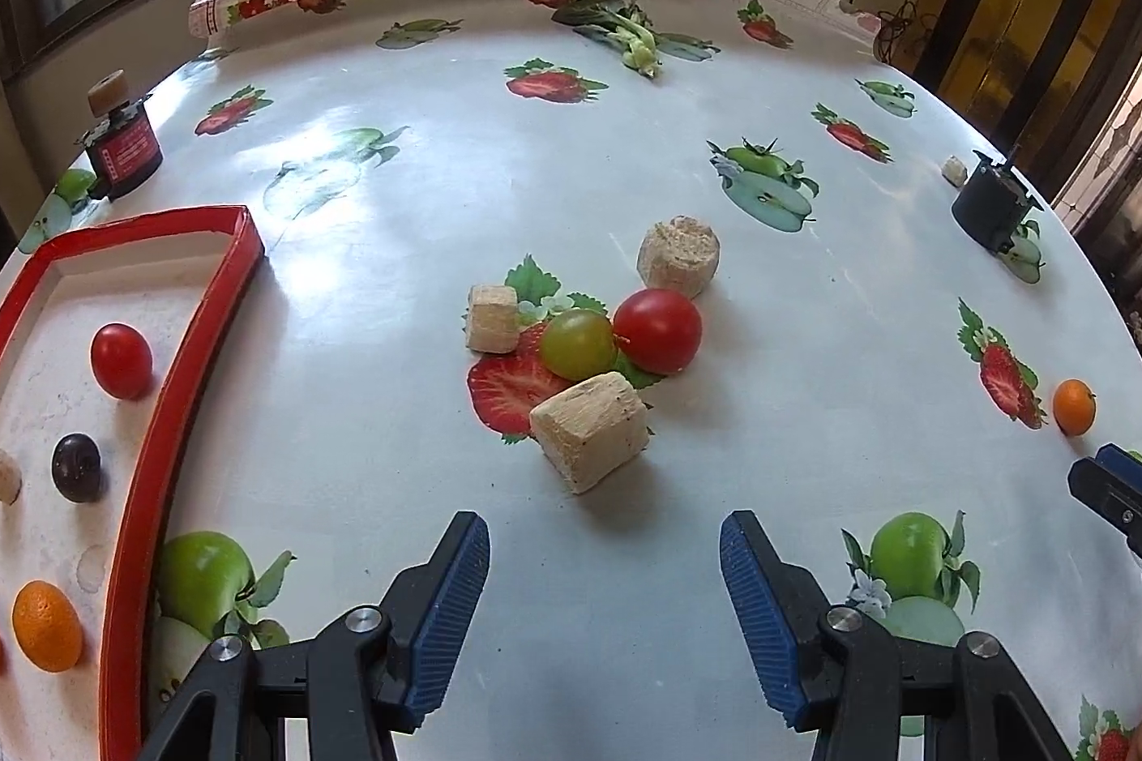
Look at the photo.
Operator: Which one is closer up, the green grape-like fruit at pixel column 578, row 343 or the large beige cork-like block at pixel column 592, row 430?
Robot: Looks like the large beige cork-like block.
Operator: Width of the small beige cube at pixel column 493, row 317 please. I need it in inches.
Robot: About 0.8 in across.
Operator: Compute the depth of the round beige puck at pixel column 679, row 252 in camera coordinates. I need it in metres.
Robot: The depth is 0.194 m.
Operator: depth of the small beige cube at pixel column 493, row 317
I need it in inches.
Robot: It's 6.7 in away.
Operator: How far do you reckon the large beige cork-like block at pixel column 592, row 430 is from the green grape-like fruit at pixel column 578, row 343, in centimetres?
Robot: I'd say 3.8 cm.
